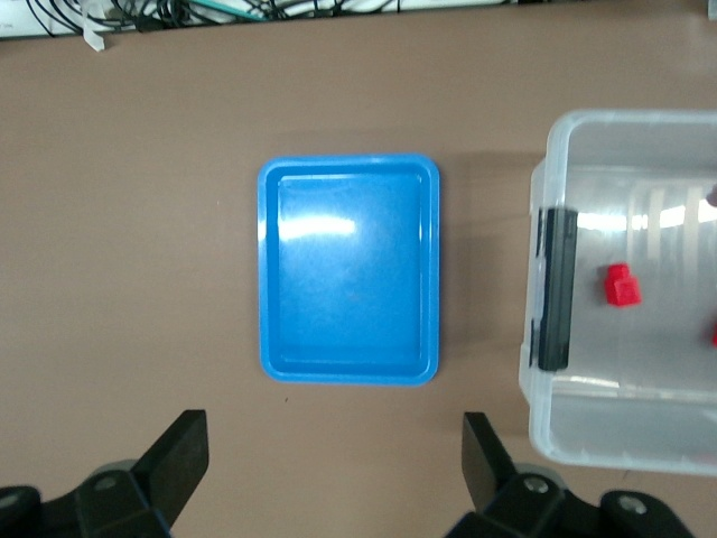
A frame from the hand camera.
To tow the red block at [621, 285] further from the centre of the photo, which side of it should the rope be tied to, right or left?

right

If you wanted to hide one of these under the other, which would go underneath, the red block at [621, 285] or the blue tray at [350, 223]?

the red block

Is a small cleared corner of the counter enough for the blue tray at [350, 223] if it's enough for the red block at [621, 285]?

no

